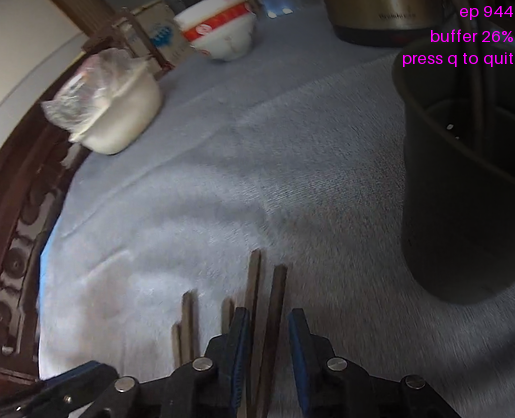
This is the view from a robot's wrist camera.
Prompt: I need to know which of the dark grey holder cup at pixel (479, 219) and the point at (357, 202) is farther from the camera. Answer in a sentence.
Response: Of the dark grey holder cup at pixel (479, 219) and the point at (357, 202), the one farther from the camera is the point at (357, 202).

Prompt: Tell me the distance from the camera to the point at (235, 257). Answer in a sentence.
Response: Looking through the camera, the point at (235, 257) is about 16.2 cm away.

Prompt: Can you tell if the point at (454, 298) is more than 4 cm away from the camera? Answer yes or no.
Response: yes

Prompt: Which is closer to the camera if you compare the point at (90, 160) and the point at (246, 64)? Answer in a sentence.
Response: Measured from the camera, the closer of the point at (90, 160) and the point at (246, 64) is the point at (246, 64).

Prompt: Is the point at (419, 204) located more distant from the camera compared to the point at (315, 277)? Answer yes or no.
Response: no

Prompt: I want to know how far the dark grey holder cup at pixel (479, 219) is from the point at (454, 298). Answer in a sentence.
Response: Taking depth into account, the dark grey holder cup at pixel (479, 219) and the point at (454, 298) are 6.7 cm apart.

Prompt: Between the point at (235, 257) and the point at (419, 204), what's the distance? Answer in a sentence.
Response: The point at (419, 204) lies at a distance from the point at (235, 257) of about 11.6 cm.

